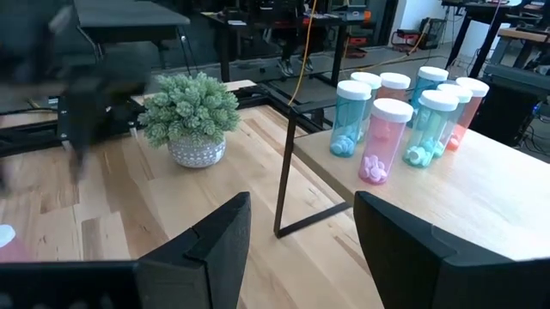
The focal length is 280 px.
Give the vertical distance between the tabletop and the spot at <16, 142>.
2.1 centimetres

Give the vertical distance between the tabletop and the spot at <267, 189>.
0.0 centimetres

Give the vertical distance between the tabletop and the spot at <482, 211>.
14.4 centimetres

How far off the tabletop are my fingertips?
20.4 centimetres

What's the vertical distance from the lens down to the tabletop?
27.9 centimetres

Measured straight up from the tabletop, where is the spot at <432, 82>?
19.9 centimetres

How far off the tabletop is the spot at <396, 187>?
14.5 centimetres

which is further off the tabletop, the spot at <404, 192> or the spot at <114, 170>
The spot at <404, 192>

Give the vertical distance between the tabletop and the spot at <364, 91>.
20.3 centimetres

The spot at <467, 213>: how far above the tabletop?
14.4 centimetres

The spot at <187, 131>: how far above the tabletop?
8.1 centimetres

